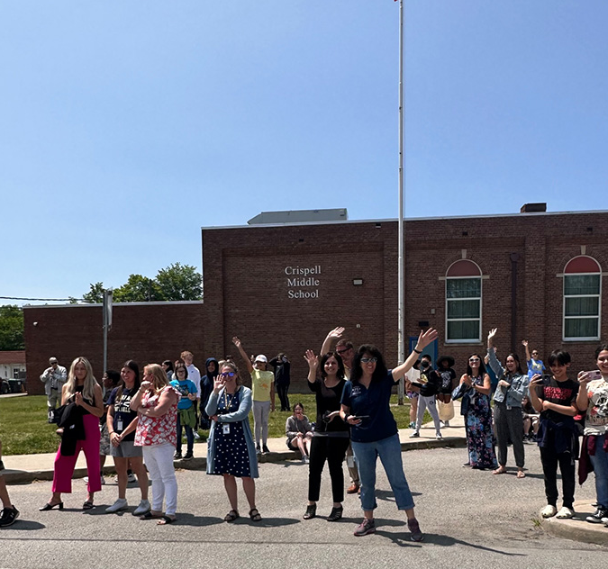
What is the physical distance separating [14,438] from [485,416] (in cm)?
1011

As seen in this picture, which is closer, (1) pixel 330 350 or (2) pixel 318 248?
(1) pixel 330 350

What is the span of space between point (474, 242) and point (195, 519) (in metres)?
21.4

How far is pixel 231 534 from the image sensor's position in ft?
20.1

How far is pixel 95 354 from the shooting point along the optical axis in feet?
99.3

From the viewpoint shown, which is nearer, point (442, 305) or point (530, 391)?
point (530, 391)

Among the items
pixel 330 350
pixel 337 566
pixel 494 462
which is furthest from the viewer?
pixel 494 462

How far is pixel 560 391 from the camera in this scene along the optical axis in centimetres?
635

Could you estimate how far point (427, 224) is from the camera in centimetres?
2601

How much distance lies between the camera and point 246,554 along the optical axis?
5.43m

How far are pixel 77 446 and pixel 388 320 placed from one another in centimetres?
1975

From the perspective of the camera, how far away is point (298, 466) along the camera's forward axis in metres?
10.1

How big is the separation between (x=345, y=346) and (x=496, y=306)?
20.6 m

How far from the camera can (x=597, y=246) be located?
25.2m

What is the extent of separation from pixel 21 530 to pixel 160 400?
78.0 inches

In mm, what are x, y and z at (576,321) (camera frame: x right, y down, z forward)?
(11651, 1602, 25399)

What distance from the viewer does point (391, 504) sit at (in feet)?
23.9

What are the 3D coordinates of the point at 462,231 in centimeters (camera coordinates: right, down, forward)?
(685, -228, 2578)

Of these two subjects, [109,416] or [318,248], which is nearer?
[109,416]

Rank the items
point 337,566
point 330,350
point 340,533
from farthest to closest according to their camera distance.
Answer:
point 330,350
point 340,533
point 337,566

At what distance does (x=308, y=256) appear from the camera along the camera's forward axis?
27.0 meters

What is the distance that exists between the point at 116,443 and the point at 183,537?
1.68 m

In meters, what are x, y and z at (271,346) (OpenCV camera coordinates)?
(-1.45, 2.78, 27.08)
